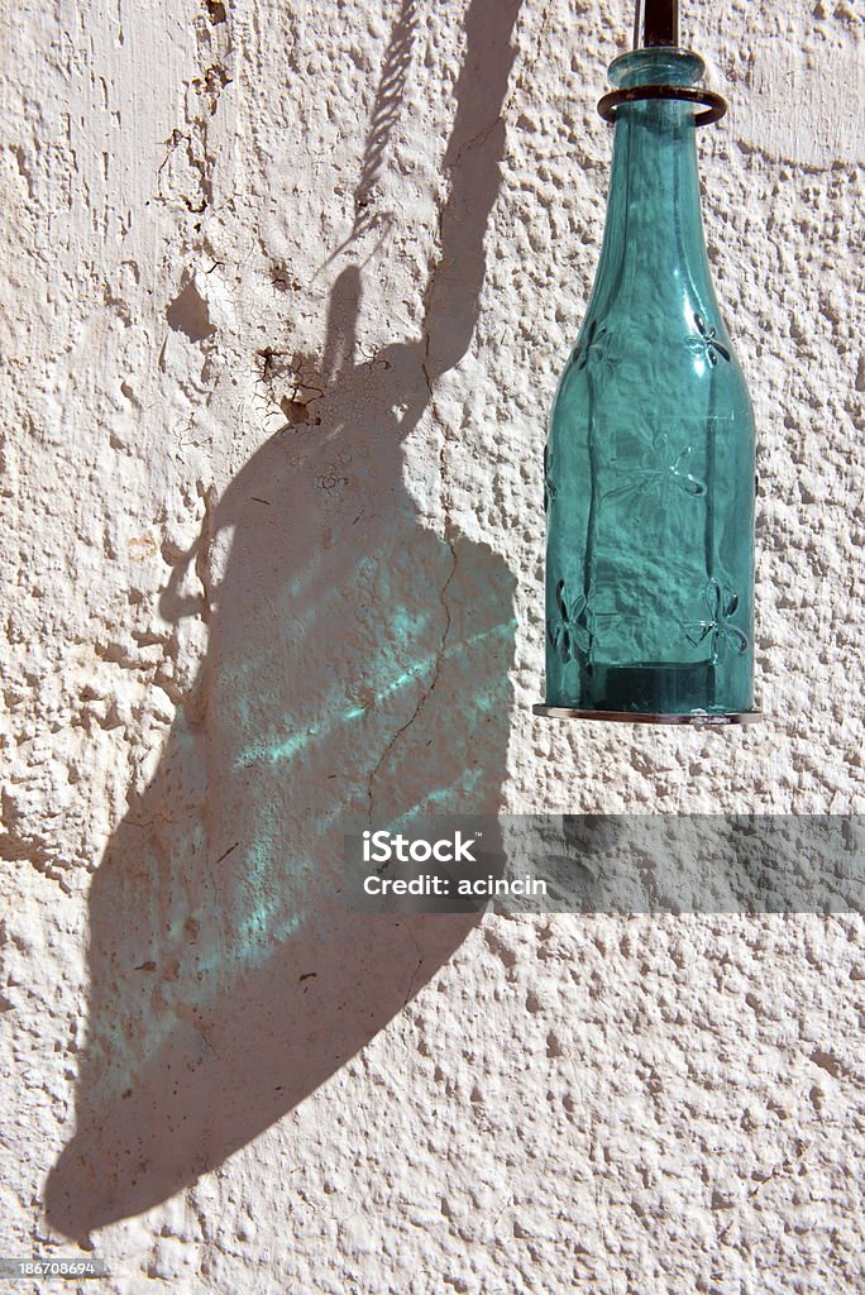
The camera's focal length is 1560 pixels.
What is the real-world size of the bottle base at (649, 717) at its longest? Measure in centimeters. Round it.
9 cm
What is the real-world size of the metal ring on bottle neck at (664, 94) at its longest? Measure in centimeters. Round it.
5 cm
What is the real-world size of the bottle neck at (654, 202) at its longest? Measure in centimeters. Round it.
10 cm
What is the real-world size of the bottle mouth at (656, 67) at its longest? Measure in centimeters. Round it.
4 cm
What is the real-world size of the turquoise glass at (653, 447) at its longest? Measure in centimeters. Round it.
28 cm
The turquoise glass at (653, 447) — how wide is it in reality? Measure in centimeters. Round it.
9 cm
